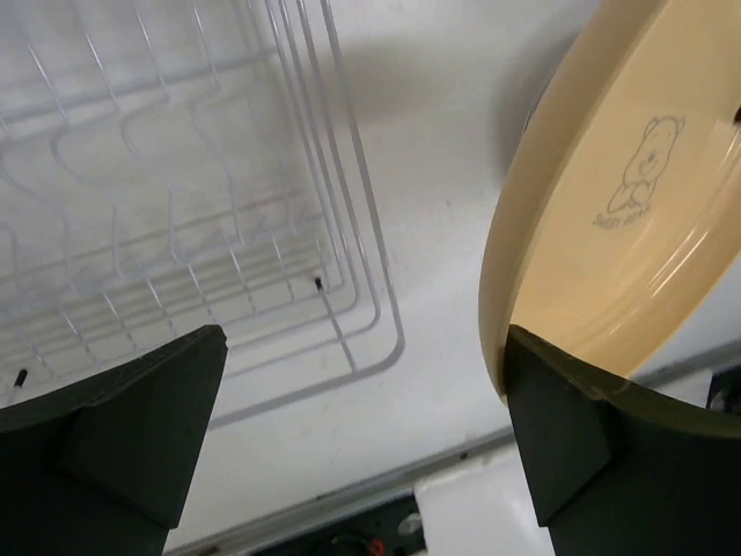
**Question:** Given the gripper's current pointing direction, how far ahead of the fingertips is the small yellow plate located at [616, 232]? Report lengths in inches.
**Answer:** 2.0 inches

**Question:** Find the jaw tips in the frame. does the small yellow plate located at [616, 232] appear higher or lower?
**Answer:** higher

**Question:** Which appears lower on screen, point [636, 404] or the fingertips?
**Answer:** point [636, 404]

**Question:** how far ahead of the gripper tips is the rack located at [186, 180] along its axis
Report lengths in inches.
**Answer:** 6.8 inches

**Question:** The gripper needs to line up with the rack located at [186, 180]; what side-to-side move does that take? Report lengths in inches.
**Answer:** 4.9 inches left

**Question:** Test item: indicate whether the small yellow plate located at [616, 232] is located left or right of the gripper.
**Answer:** right

